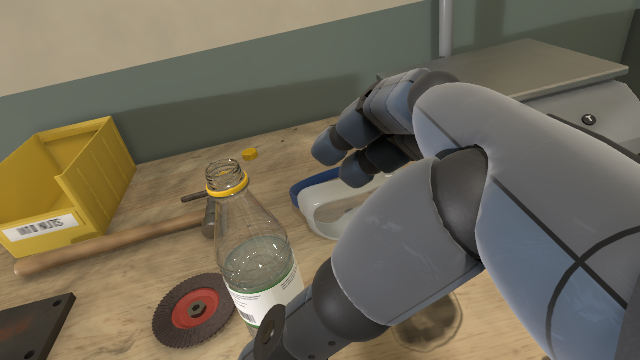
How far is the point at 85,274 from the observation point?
1.704ft

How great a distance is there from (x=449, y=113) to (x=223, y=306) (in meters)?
0.390

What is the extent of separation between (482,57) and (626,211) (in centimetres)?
71.5

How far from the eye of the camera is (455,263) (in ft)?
0.231

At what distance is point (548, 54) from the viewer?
623 mm

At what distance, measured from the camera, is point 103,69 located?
27.18 inches

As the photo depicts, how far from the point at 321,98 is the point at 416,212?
2.472ft

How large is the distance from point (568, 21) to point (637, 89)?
0.834 ft

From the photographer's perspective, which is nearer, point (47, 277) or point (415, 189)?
point (415, 189)

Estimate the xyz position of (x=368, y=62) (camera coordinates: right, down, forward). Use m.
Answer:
(0.105, -0.255, 0.777)

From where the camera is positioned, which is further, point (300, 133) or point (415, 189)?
point (300, 133)

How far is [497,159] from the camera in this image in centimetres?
6.5

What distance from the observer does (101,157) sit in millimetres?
637

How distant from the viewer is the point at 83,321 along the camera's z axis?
0.446 metres

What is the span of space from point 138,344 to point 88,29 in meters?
0.565

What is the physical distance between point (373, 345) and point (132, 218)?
1.547 feet

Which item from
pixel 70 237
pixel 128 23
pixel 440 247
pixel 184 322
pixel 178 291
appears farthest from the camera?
pixel 128 23

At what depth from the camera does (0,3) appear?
60.9cm

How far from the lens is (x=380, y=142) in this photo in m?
0.162

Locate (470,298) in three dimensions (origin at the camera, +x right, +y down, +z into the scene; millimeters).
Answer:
(159, 125, 378)

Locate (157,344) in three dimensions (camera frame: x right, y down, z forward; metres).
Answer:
(-0.181, 0.183, 0.399)

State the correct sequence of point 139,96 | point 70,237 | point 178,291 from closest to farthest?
point 178,291 < point 70,237 < point 139,96

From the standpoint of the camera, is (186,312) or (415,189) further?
(186,312)
